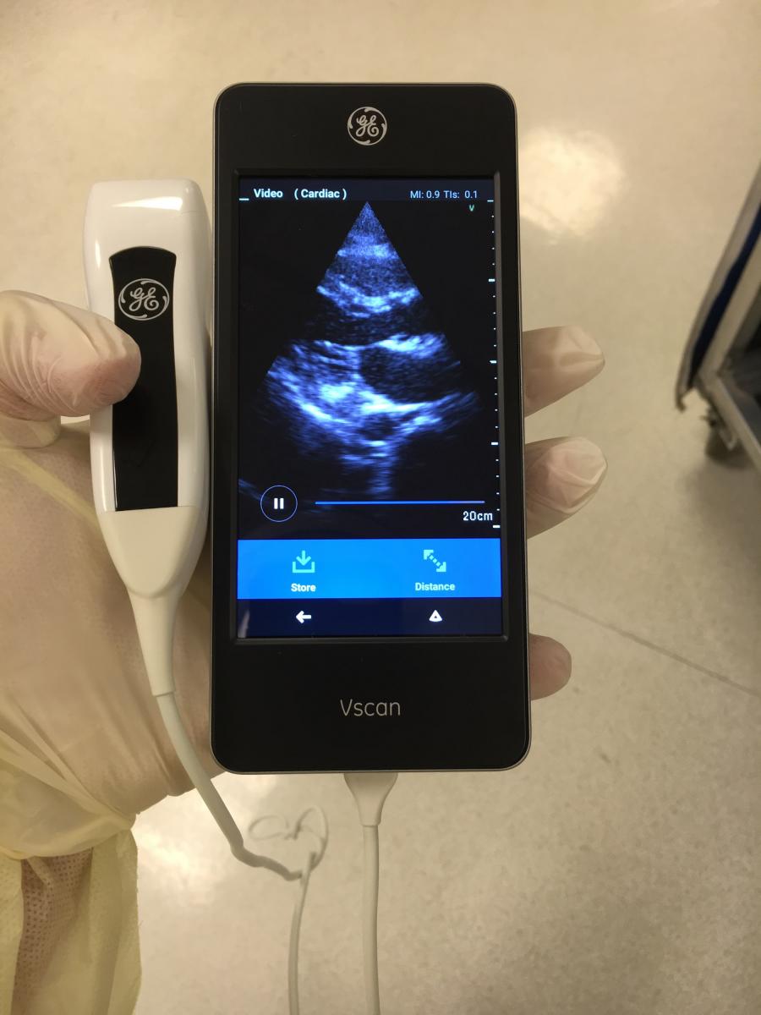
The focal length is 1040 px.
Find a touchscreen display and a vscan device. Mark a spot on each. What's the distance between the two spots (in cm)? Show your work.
Touchscreen display: at (366, 408), depth ≈ 25.5 cm
Vscan device: at (369, 430), depth ≈ 25.4 cm
Difference across the image ≈ 0.5 cm
Depth difference = 25.5 - 25.4 = 0.1 cm
Total distance = sqrt(difference across the image^2 + depth difference^2) = sqrt(0.5^2 + 0.1^2) = 0.5 cm
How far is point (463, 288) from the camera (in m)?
0.255
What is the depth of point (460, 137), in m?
0.256
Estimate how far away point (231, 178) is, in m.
0.254
